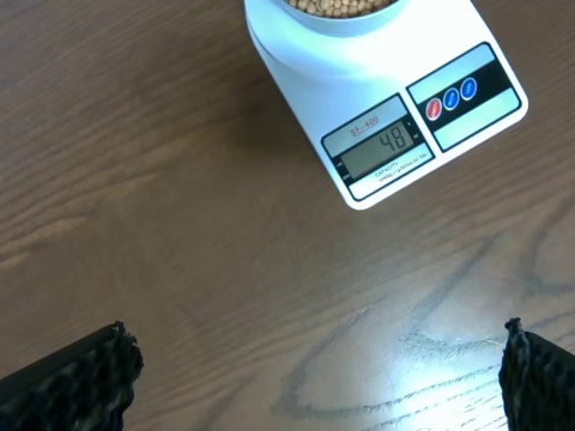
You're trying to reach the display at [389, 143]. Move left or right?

Right

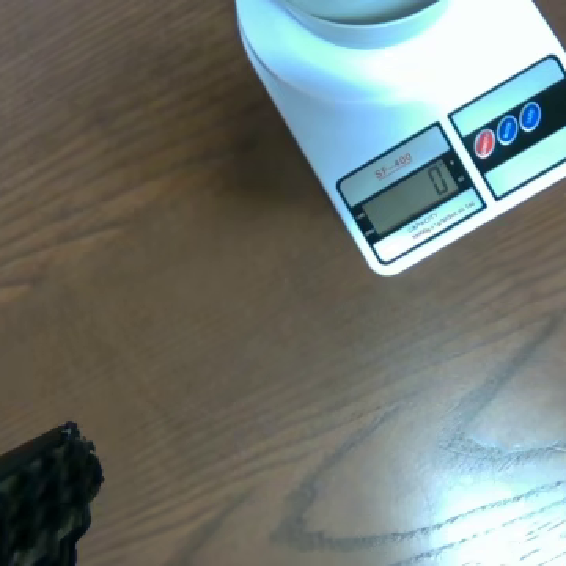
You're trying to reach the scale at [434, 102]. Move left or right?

Right

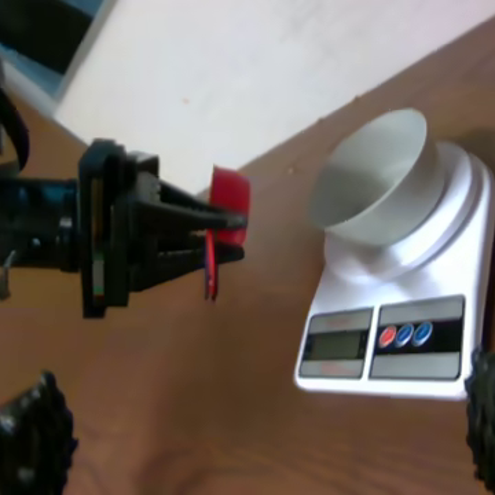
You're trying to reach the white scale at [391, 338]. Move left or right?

Right

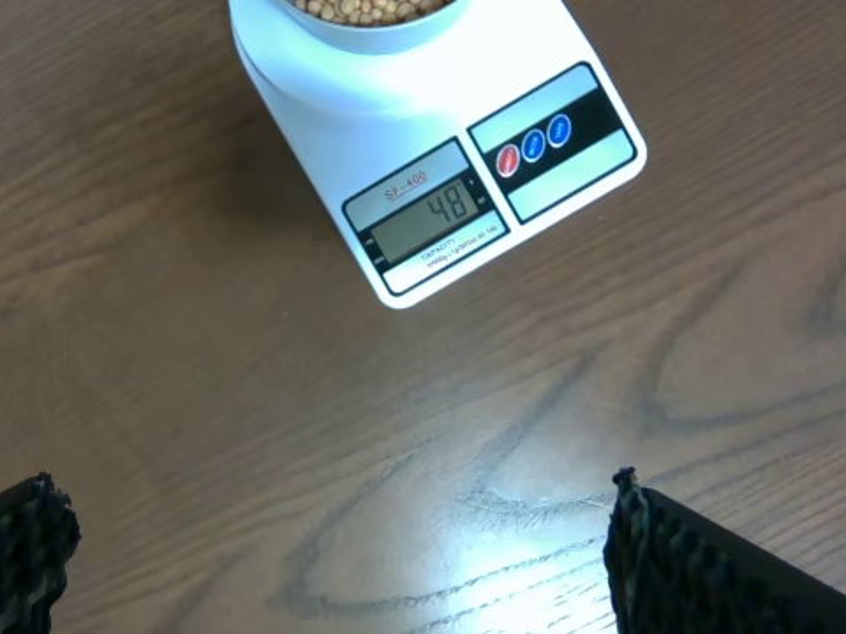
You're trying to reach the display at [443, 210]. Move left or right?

Right

